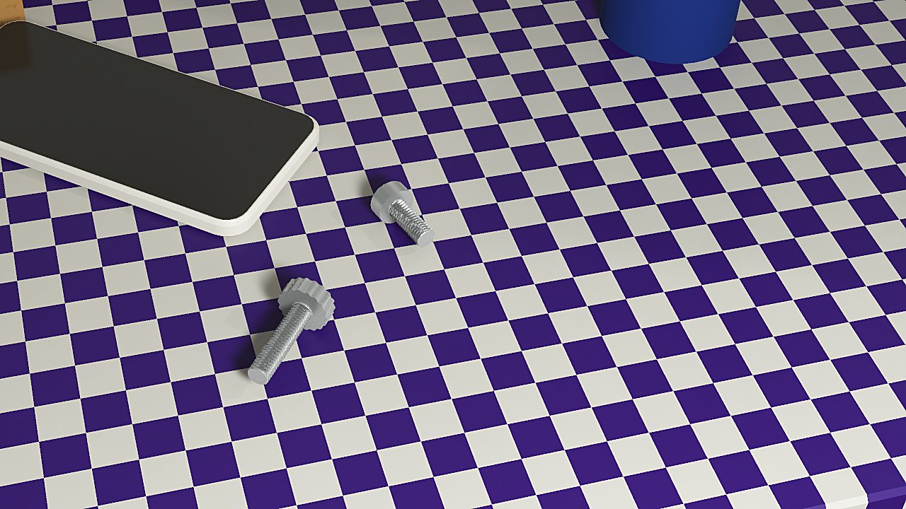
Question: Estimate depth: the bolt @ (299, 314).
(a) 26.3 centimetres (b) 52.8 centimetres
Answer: b

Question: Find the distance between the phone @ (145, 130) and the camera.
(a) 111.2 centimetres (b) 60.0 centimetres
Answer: b

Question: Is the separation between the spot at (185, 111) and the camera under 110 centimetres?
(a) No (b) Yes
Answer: b

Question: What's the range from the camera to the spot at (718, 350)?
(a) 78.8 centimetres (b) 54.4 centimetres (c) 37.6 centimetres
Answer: b

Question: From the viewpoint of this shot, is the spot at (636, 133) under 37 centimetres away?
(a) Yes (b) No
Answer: b

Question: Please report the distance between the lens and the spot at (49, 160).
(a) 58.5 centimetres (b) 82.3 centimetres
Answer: a

